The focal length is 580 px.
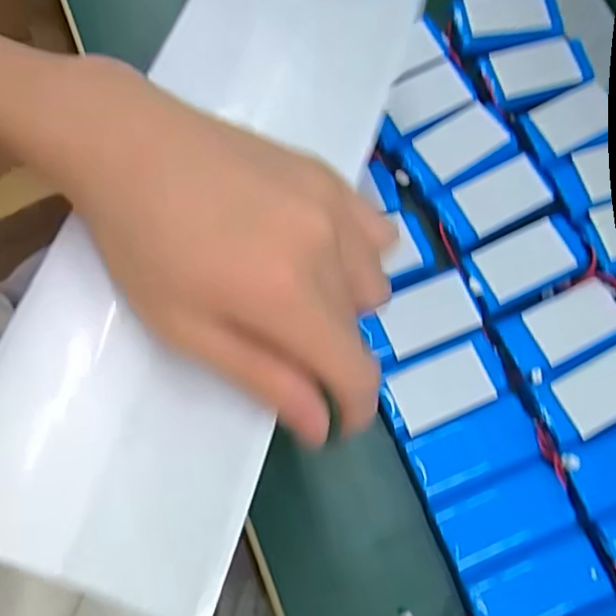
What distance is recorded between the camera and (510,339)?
1.017 ft

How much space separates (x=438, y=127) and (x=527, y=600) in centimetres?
25.7

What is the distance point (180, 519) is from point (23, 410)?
74mm

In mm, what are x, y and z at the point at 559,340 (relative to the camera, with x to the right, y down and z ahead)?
(135, 17, 308)

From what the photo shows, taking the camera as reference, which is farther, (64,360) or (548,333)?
(548,333)

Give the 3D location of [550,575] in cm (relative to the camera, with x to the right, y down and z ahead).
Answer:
(12.0, 13.2, 28.5)

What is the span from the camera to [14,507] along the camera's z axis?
203 millimetres

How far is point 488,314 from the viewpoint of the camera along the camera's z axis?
1.027ft

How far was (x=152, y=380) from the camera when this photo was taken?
0.739 feet

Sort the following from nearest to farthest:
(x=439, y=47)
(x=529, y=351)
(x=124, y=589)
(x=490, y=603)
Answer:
(x=124, y=589)
(x=490, y=603)
(x=529, y=351)
(x=439, y=47)

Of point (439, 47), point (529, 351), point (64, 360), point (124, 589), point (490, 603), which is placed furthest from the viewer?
point (439, 47)

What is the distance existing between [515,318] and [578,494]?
3.73 inches

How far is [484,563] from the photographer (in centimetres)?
28.5

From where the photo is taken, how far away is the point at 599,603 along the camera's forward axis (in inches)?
11.03

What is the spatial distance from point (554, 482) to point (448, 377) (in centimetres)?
7.4

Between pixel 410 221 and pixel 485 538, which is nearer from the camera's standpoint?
pixel 485 538

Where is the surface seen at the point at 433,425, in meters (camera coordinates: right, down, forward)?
(0.065, 0.061, 0.298)

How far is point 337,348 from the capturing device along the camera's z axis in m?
0.199

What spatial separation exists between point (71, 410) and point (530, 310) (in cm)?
23.3

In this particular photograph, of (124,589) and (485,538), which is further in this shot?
(485,538)

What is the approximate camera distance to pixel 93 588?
195mm

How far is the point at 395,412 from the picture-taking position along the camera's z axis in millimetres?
301

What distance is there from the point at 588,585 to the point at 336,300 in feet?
0.684
